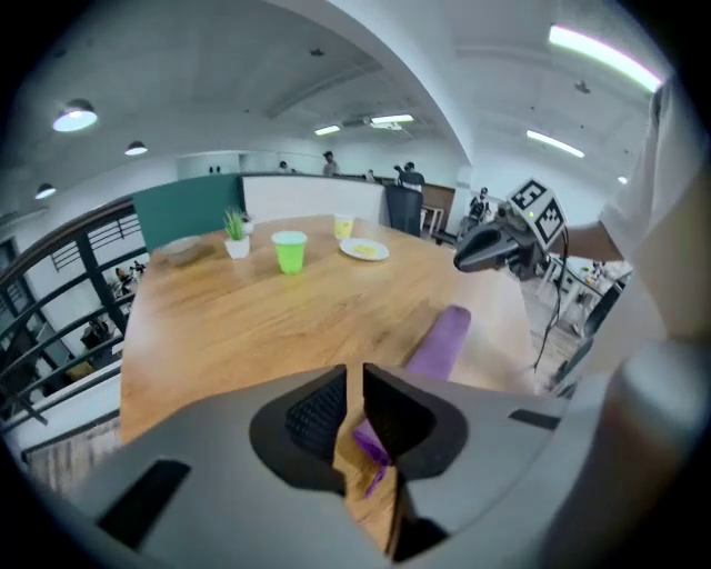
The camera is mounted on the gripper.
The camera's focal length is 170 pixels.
Give me the range from the camera to the towel seen at x=438, y=338. Round it. Tell me briefly.
Estimated at 0.24 m.
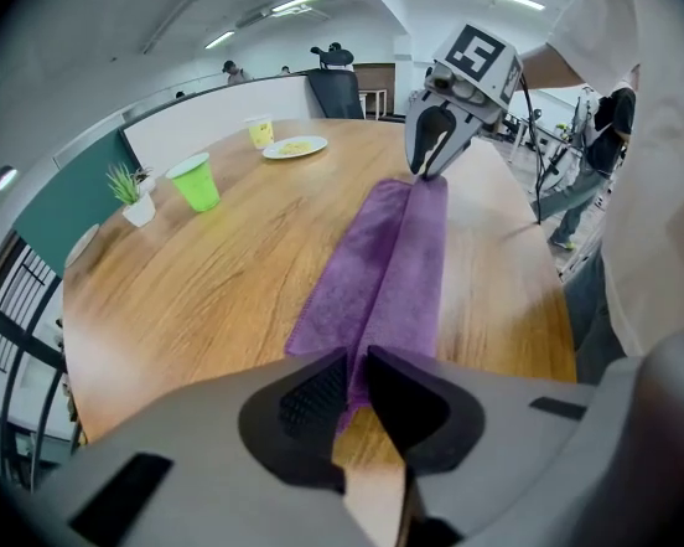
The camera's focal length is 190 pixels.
Give me the range from the camera to the point at x=217, y=336. Round it. Tell me briefly.
Estimated at 0.15 m.
